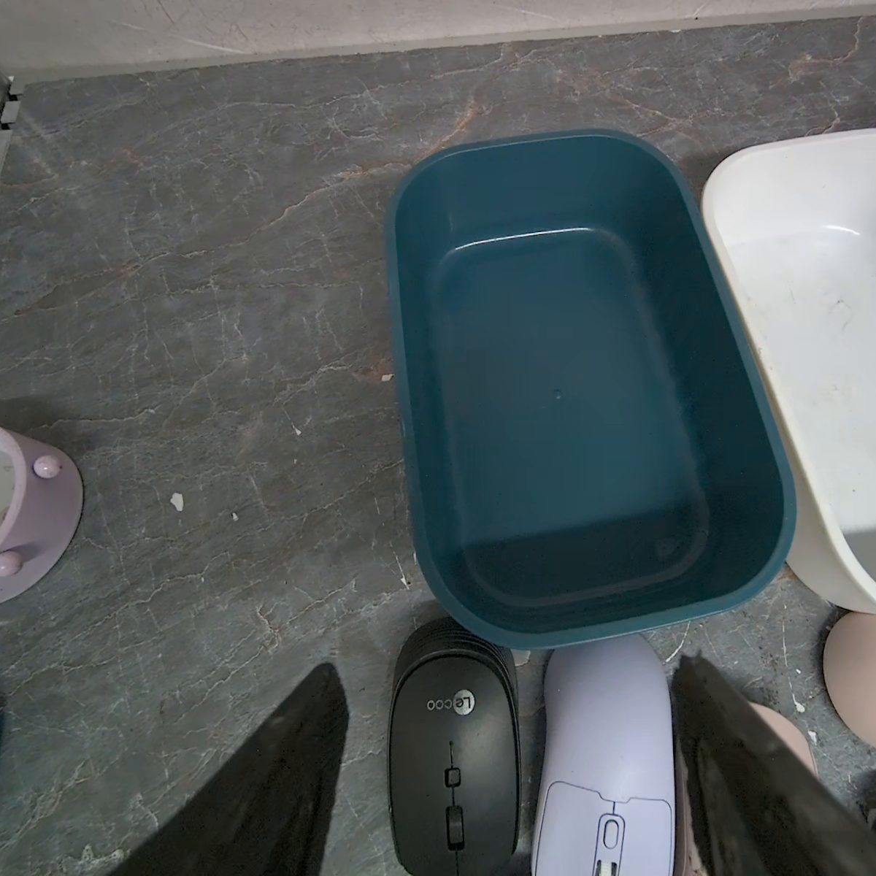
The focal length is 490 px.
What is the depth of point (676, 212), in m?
0.269
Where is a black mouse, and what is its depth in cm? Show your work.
Location: (452, 734)
Opposite edges: (389, 747), (518, 747)
Apparent size = 518 - 389 = 129 px
Actual size: about 5.6 cm
Distance = focal length * actual size / apparent size = 490 * 5.6 / 129 = 21.3 cm
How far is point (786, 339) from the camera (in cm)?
30.4
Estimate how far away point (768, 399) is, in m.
0.227
